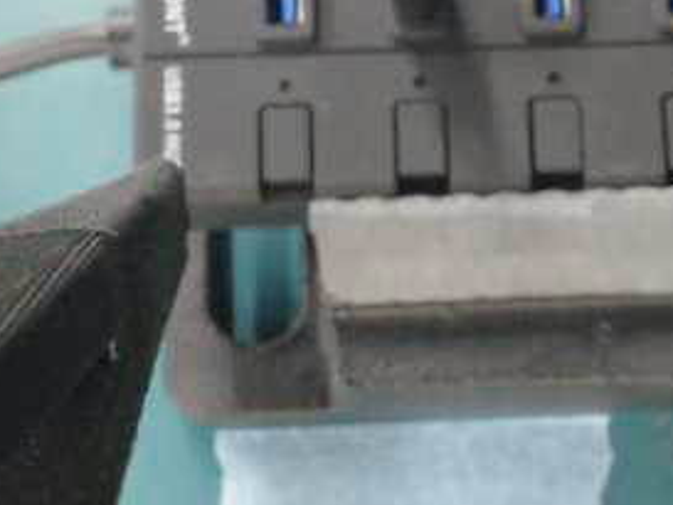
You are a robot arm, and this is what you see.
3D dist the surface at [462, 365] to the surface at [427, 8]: 5 centimetres
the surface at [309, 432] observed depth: 29 centimetres
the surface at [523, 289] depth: 24 centimetres
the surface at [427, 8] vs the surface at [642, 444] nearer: the surface at [427, 8]
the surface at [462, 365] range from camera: 25 centimetres
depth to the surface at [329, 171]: 24 centimetres
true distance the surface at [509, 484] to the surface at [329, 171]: 8 centimetres
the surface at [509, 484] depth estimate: 29 centimetres
